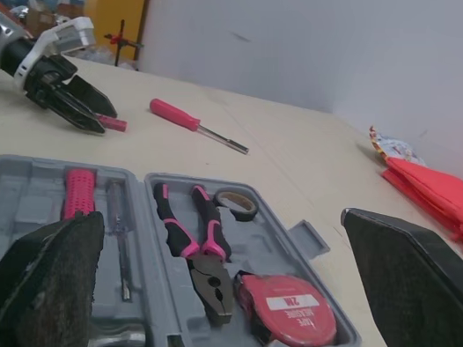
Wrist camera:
The tape measure near x=286, y=310 width? Use inches. Answer in JSON.

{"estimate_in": 2.6}

Which of the tape measure near x=286, y=310 or the grey plastic tool case is the shorter distance from the camera? Answer in JSON.

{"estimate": "tape measure"}

How far would I have to move to get from the grey plastic tool case near x=17, y=195 to the tape measure near x=286, y=310 in a straight line? Use inches. Answer in JSON.

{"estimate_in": 8.9}

